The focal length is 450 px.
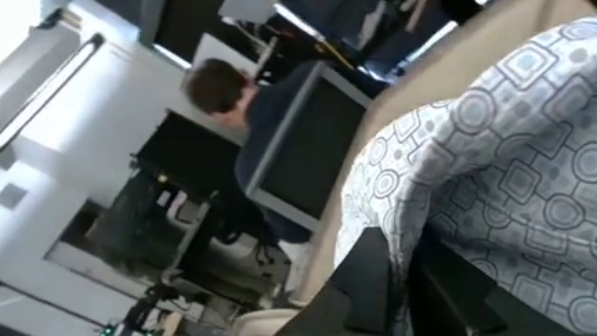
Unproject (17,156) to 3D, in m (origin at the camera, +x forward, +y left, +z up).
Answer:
(3.373, 1.934, 0.075)

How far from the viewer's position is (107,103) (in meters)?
3.536

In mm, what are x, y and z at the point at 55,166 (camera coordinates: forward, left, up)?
(3423, 1707, 8)

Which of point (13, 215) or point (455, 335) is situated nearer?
point (455, 335)

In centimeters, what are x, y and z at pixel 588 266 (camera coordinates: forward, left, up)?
(9.8, -6.9, -2.3)

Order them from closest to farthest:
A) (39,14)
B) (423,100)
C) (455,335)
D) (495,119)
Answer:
1. (455,335)
2. (495,119)
3. (423,100)
4. (39,14)

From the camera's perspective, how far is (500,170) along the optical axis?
0.329ft

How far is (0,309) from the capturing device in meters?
3.183

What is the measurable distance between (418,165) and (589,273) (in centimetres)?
5.3

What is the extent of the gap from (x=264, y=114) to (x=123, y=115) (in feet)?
8.214

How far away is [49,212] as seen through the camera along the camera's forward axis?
3381 millimetres

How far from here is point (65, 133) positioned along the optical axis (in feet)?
11.328

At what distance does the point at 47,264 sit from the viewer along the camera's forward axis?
3313 mm

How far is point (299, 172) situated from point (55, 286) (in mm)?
2723

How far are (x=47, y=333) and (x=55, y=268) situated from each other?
428 mm

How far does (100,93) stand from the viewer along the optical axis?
353.2 centimetres

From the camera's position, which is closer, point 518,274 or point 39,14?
point 518,274

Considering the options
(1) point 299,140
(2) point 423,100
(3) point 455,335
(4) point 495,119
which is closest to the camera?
(3) point 455,335

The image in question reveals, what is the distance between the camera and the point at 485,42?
482 mm

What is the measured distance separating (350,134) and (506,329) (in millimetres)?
1275

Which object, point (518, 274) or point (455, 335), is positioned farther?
point (518, 274)

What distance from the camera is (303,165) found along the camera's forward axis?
1.292m

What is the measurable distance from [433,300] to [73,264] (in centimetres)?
369.0
